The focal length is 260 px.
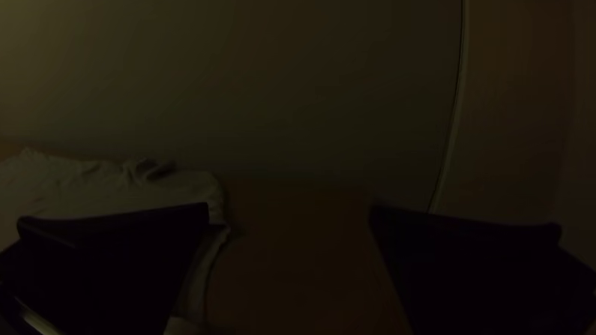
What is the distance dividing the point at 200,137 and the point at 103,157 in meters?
0.285

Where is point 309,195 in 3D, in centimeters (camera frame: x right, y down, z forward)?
(2.5, 5.7, 52.7)

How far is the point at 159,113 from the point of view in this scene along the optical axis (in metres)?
0.523

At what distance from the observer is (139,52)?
0.470m

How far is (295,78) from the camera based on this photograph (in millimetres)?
547

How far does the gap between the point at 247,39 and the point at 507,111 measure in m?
0.792

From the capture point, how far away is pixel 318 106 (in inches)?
22.59

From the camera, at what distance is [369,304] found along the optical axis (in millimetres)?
248

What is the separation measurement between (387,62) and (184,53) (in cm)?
47.9

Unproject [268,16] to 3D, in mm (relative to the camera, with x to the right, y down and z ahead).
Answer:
(-65, -331, 496)

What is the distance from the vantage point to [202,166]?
575 millimetres

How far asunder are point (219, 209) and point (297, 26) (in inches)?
16.41

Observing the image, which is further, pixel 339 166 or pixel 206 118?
pixel 339 166

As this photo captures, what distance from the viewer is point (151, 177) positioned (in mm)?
467

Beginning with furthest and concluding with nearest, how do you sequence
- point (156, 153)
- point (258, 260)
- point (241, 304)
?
point (156, 153)
point (258, 260)
point (241, 304)

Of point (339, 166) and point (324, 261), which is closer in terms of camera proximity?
point (324, 261)

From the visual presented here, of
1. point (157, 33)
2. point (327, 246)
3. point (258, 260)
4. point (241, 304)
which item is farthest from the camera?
point (157, 33)

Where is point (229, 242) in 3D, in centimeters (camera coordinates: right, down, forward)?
(-9.1, 10.2, 33.0)

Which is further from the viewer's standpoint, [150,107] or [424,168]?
[424,168]

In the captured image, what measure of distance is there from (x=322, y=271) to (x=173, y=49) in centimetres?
53.0

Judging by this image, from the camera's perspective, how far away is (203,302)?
0.219 metres

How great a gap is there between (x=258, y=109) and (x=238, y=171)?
0.152 metres

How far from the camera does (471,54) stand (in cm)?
57.1
